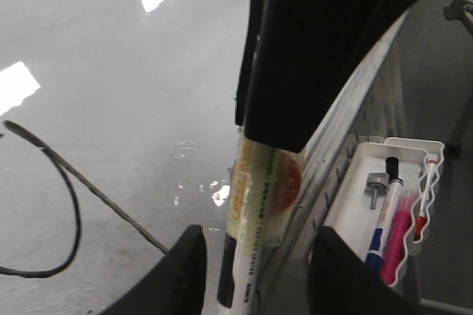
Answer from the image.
[request] How far must the arm move sideways so the gripper is aligned with the marker seen at (374, 259) (mm)? Reply in plain English.
[reply] Close to 117 mm right.
[request] Ignoring left-right and up-down, how far ahead of the fingers along the tool axis is the marker seen at (374, 259) (mm)? Reply in plain English.
[reply] Something like 235 mm.
[request] How much do I need to move up or down, in my own frame, to center the gripper on the marker seen at (374, 259) (mm)? Reply in plain English.
[reply] It's 179 mm down.
